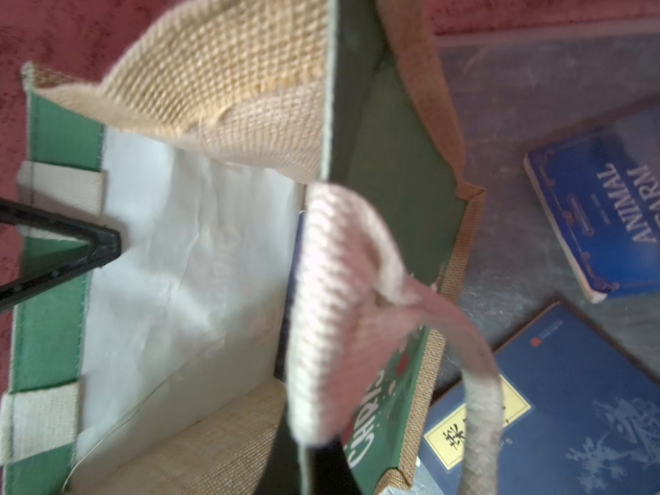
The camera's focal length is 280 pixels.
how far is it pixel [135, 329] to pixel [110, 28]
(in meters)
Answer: Straight line: 0.492 meters.
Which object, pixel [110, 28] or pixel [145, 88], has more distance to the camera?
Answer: That's pixel [110, 28].
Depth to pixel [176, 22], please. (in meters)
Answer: I'd estimate 0.059 meters.
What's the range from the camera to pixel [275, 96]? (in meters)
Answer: 0.075 meters, roughly.
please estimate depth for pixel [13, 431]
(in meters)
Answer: Looks like 0.135 meters.
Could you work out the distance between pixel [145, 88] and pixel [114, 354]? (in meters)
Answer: 0.171 meters or so.
